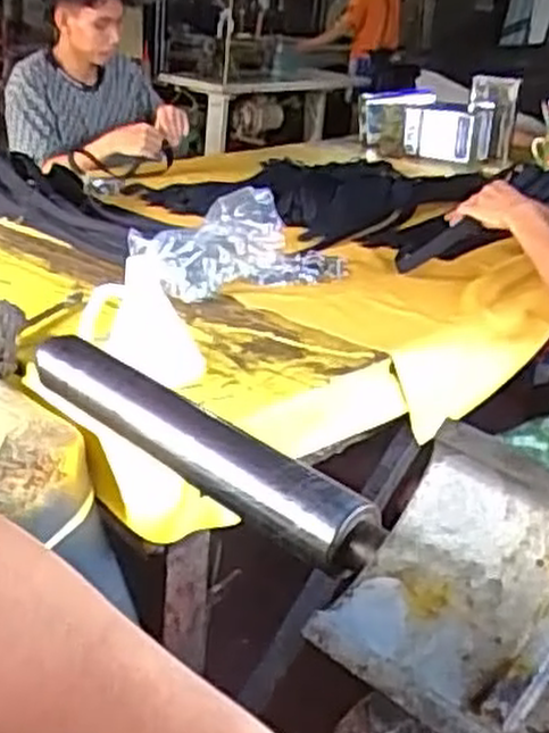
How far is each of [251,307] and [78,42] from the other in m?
1.44

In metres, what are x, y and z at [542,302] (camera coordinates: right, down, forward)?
(0.473, -0.113, 1.586)

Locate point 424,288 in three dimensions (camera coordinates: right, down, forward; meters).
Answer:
(0.266, -0.140, 1.584)

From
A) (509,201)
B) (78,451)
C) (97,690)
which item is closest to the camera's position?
(97,690)

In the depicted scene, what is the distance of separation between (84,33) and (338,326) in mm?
1485

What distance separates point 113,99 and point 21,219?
1009mm

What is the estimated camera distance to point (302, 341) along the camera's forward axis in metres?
1.27

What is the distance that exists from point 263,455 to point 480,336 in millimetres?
1028

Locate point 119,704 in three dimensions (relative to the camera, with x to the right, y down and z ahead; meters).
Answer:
(-0.048, 0.104, 0.273)

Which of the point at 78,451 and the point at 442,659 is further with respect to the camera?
the point at 78,451

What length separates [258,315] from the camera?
136.6cm

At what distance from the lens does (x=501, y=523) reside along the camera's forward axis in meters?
0.37

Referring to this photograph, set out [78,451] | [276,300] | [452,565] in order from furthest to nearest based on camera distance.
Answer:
1. [276,300]
2. [78,451]
3. [452,565]

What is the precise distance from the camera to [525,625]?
0.35 metres

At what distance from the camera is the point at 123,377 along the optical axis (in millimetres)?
519

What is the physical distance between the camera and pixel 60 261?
160.2 centimetres

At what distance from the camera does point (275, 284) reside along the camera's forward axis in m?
1.54

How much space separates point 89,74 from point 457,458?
8.005 feet

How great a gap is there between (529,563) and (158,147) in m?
2.27

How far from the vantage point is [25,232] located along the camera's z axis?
5.620 feet

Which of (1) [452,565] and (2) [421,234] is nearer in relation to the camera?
(1) [452,565]

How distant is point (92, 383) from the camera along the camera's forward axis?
0.53 m

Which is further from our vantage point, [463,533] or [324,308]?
[324,308]
